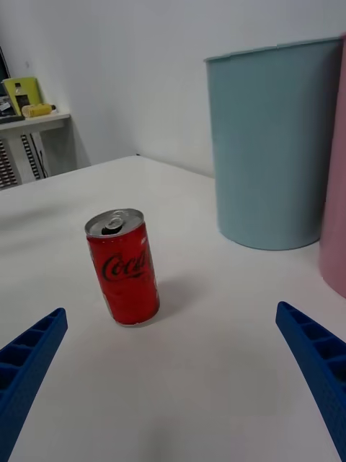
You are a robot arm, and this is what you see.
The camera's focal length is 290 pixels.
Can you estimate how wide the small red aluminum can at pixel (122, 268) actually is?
0.051 m

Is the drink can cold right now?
I can't tell from the photo.

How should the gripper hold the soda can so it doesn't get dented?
Gently, around its sides.

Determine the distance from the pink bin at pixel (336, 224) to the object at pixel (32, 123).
1.523 m

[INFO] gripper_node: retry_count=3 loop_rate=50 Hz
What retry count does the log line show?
3

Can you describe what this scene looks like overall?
A red Coca-Cola can stands on a white surface between two blue gripper fingers. Behind it to the right are a light blue container and part of a pink one, next to a pale wall. In the far left background, some yellow items sit on another surface.

